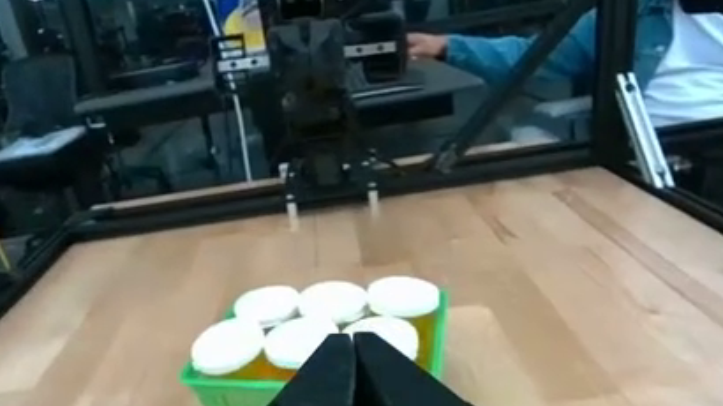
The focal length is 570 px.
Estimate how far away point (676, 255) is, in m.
0.496
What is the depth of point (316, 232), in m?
0.677
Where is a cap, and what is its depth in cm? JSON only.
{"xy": [228, 346], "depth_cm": 34.1}
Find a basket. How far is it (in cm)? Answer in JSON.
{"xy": [235, 399], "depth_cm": 32.7}
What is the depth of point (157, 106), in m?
1.107
